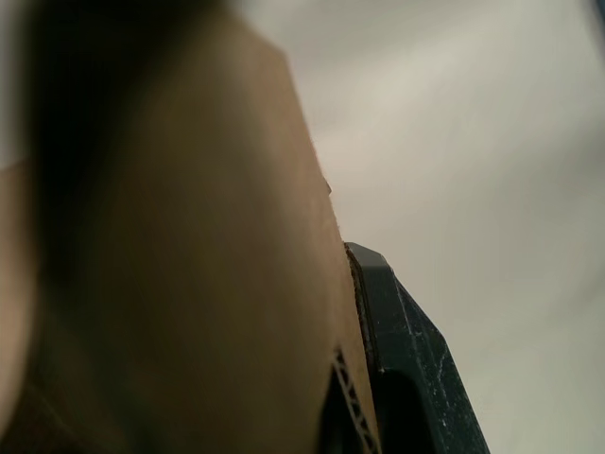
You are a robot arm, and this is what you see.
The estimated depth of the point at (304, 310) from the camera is 9.1 cm.
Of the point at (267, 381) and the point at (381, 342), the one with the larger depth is the point at (267, 381).
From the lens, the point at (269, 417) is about 7.9 cm away.
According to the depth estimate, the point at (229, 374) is 9.7 cm from the camera.
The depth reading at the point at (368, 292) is 7.2 cm.
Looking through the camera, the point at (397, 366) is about 6.0 cm away.
